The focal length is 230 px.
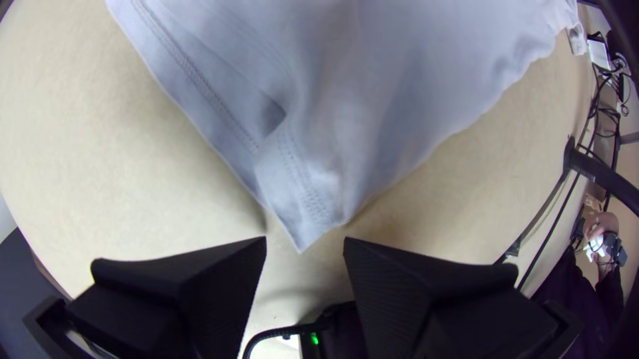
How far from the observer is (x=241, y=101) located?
0.094m

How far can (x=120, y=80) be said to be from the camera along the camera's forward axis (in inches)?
3.11

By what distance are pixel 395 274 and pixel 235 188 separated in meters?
0.081

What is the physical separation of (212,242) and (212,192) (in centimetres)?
3.1

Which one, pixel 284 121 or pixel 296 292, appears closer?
pixel 284 121

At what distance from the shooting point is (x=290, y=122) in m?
0.098

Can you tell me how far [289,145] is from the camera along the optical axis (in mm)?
101

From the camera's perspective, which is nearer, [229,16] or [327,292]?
[229,16]

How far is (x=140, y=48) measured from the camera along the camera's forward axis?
0.075m

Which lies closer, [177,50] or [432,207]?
[177,50]

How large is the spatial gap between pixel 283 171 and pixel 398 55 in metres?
0.080

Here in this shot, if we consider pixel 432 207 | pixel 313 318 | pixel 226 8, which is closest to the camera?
pixel 226 8

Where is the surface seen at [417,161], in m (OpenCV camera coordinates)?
(0.062, -0.012, 0.116)

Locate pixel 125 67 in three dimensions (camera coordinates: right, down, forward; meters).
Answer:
(-0.089, -0.057, 0.077)

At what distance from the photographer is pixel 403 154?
113 mm

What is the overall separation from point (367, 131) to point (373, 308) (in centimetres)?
7.9

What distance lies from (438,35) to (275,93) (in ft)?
0.309

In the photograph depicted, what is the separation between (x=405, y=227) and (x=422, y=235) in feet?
0.062

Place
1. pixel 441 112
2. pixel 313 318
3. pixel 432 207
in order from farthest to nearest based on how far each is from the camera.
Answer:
pixel 313 318
pixel 432 207
pixel 441 112

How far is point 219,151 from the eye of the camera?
10.1 centimetres

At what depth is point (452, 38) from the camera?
90 mm

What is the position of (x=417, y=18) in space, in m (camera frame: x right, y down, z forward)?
(0.058, -0.085, 0.086)

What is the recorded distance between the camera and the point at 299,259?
13.1 cm
